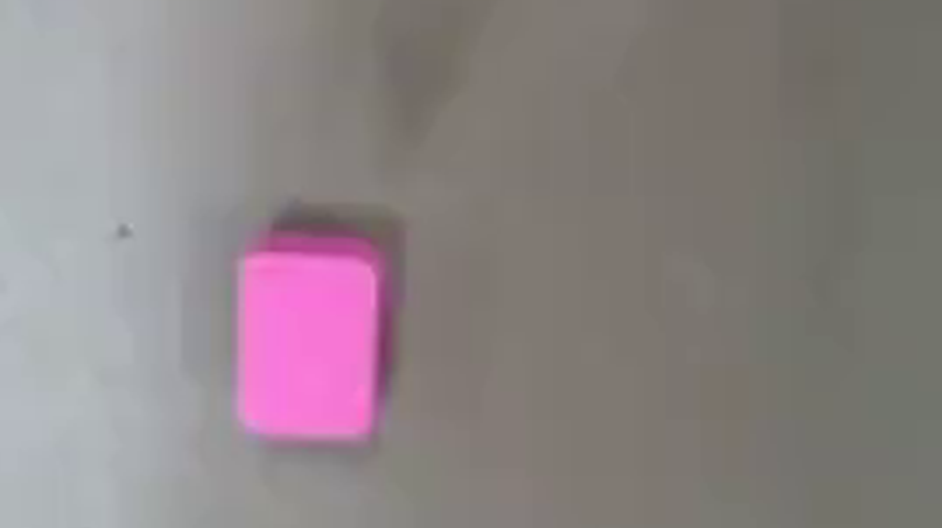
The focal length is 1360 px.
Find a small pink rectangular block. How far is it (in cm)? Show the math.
Location: (309, 312)
Edge pixels: (311, 236), (311, 442)
Apparent size = 442 - 236 = 206 px
Real size: about 3.5 cm
Distance from the camera = focal length * real size / apparent size = 1360 * 3.5 / 206 = 23.1 cm
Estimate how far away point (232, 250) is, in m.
0.24
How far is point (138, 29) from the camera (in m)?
0.23
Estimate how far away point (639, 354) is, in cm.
23.7
